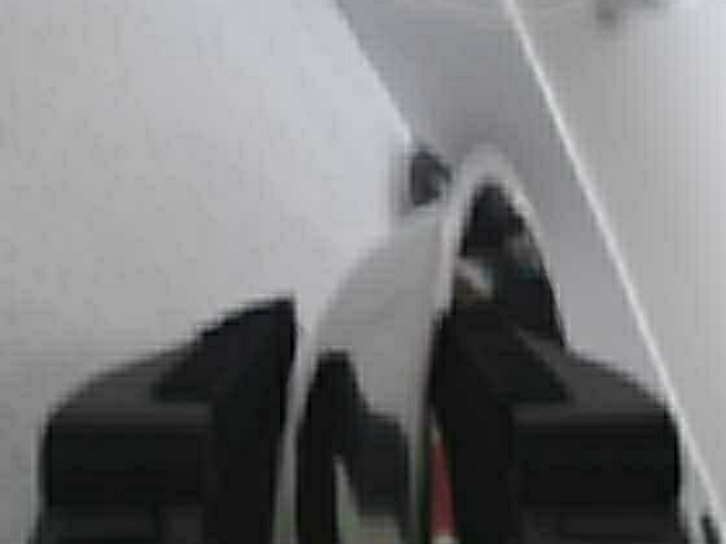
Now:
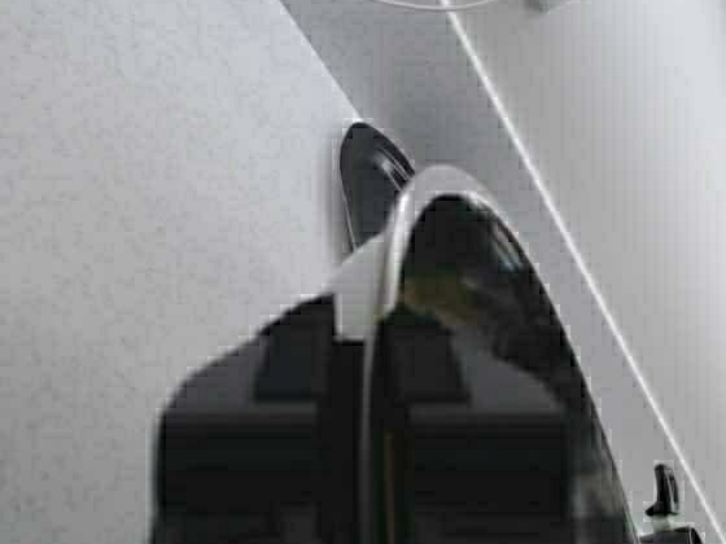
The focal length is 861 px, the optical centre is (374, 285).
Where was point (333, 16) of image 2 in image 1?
[395, 28]
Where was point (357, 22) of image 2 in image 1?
[419, 35]
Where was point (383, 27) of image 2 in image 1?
[447, 41]
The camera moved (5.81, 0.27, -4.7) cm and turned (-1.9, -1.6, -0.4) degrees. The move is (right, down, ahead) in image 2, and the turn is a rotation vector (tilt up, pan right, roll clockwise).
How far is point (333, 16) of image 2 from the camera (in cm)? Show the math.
Match in image 1: (395, 28)
Lens distortion: small
With the camera's turn undone = (395, 28) rotated by (1.9, 1.6, 0.4) degrees = (421, -3)
Parallax in x = 421 - 333 = 88 px
Pixels from centre = 421 - 374 = 47 px
Depth = (focal length * move right - pixels from centre * move ahead) / parallax = (861 * 5.81 - 47 * (-4.7)) / 88 = (5002.41 - (-220.9)) / 88 = 5223.31 / 88 = 59.4 cm
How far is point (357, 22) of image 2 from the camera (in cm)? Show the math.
Match in image 1: (419, 35)
Lens distortion: small
With the camera's turn undone = (419, 35) rotated by (1.9, 1.6, 0.4) degrees = (446, 4)
Parallax in x = 446 - 357 = 89 px
Pixels from centre = 446 - 374 = 72 px
Depth = (focal length * move right - pixels from centre * move ahead) / parallax = (861 * 5.81 - 72 * (-4.7)) / 89 = (5002.41 - (-338.4)) / 89 = 5340.81 / 89 = 60.0 cm
